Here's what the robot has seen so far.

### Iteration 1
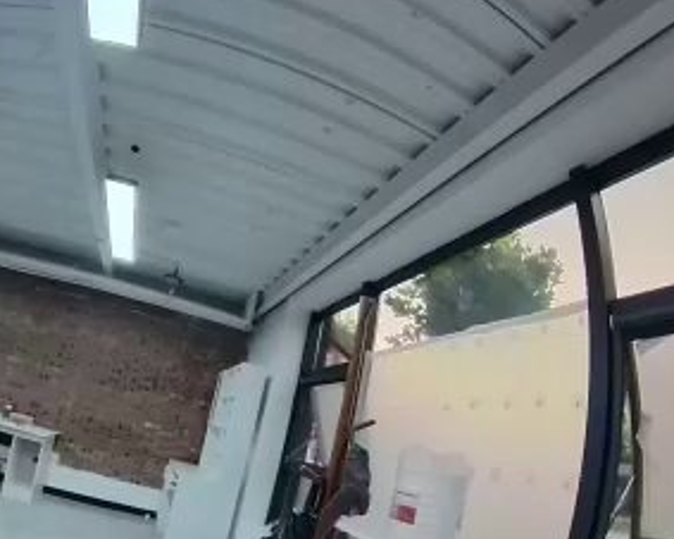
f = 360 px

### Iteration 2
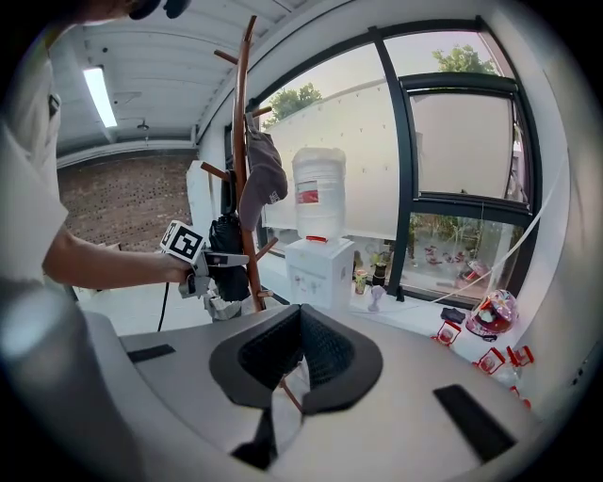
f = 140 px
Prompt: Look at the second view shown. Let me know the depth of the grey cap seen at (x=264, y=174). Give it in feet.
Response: ~1.0 feet.


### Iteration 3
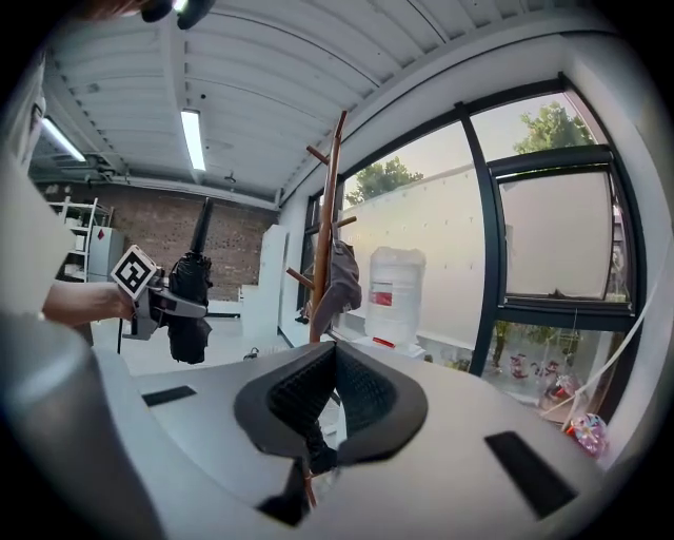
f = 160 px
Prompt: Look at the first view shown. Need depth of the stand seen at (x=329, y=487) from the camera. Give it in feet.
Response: ~2.9 feet.

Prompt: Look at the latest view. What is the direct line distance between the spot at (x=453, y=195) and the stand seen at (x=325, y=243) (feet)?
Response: ~3.6 feet.

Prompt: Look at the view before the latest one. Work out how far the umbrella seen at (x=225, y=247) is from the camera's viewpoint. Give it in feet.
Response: ~1.1 feet.

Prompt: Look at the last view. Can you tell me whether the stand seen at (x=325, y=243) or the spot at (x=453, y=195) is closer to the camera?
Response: The stand seen at (x=325, y=243).

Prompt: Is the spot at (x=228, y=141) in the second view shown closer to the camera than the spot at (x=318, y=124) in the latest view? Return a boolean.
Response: False

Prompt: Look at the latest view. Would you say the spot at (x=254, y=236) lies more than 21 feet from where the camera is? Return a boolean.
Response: False

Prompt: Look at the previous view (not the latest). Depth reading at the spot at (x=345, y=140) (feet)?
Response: ~3.3 feet.

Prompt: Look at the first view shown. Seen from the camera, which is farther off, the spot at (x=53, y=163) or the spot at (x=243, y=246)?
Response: The spot at (x=243, y=246).

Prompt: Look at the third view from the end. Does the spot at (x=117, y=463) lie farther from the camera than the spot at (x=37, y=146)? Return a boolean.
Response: True

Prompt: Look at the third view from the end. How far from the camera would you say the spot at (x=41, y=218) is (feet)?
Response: ~9.5 feet.

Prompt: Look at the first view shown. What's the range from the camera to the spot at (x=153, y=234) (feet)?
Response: ~10.5 feet.

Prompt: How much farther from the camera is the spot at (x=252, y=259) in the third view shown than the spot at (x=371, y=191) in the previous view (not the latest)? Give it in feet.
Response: 7.4 feet.

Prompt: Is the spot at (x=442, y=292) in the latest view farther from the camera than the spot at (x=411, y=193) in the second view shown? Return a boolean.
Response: True

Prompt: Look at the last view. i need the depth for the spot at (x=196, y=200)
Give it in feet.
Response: ~8.2 feet.

